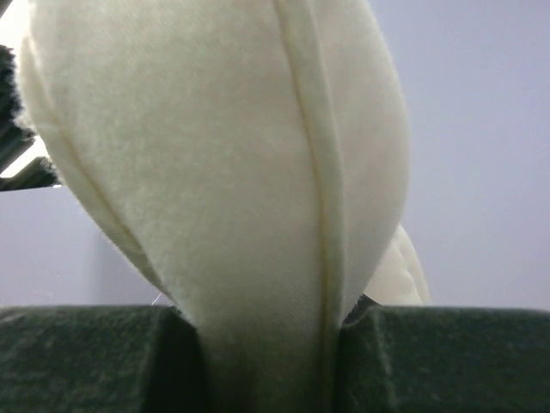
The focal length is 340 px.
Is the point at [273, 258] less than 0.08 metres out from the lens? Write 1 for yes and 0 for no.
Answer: 1
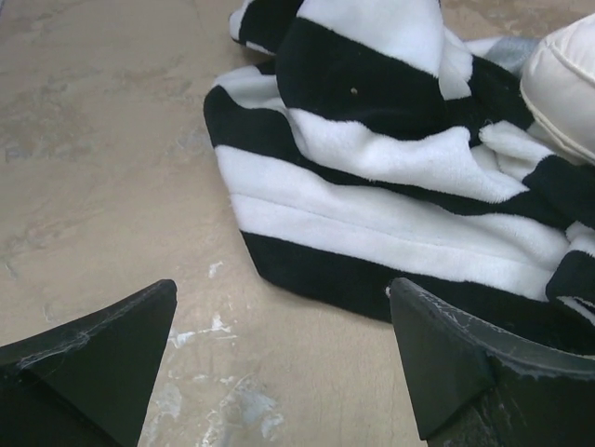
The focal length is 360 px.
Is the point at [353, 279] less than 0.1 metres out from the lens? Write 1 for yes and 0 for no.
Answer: 0
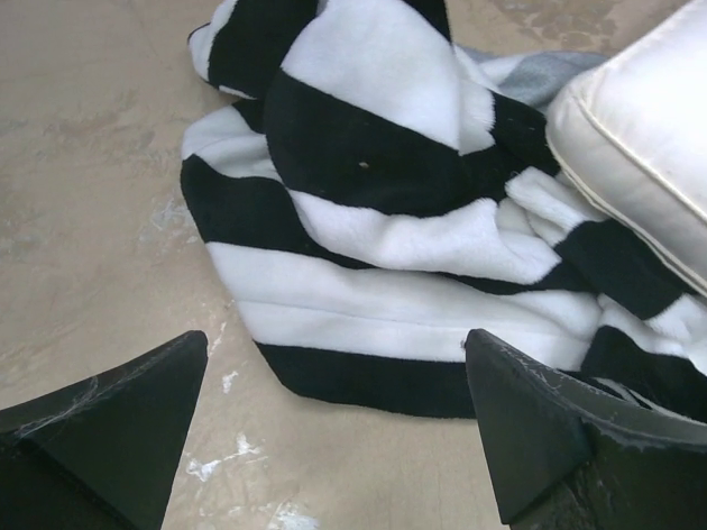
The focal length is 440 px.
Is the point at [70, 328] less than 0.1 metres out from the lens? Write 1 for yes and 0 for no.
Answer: 0
